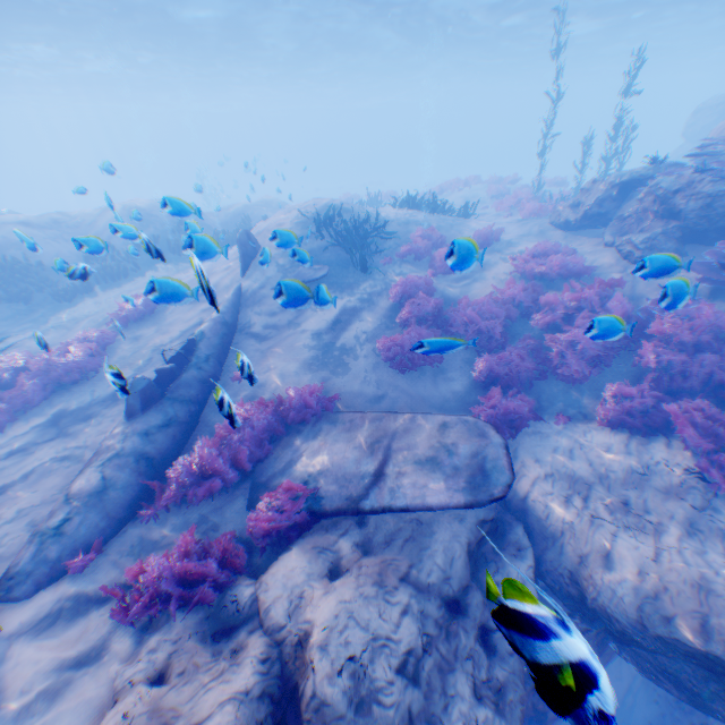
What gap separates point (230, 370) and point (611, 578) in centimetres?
838

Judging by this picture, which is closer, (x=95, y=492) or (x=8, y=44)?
(x=95, y=492)

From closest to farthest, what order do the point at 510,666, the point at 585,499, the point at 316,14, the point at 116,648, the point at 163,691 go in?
the point at 163,691 < the point at 116,648 < the point at 510,666 < the point at 585,499 < the point at 316,14

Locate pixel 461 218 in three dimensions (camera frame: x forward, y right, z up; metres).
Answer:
(16.98, 4.64, 6.77)

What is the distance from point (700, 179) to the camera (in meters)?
9.04

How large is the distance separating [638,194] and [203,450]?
14.2 meters

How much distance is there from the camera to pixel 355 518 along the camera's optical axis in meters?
6.19

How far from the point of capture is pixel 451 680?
425 cm

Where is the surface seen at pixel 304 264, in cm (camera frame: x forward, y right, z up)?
(519, -83, 140)

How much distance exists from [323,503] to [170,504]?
8.82 ft

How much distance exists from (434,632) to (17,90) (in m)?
66.9

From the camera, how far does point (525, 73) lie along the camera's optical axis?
49250mm

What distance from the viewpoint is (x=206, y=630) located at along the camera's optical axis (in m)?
4.38

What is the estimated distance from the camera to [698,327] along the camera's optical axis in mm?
7320

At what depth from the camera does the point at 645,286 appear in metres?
9.14

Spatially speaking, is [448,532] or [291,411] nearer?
[448,532]

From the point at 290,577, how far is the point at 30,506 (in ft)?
16.3

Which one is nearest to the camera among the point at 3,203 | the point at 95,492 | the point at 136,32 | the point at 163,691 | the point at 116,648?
the point at 163,691

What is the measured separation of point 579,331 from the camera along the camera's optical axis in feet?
28.0

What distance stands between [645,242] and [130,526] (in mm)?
13052

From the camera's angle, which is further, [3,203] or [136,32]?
[3,203]

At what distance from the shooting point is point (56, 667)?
401 centimetres

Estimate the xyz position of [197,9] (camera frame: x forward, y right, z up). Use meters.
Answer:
(22.22, -10.10, 21.63)
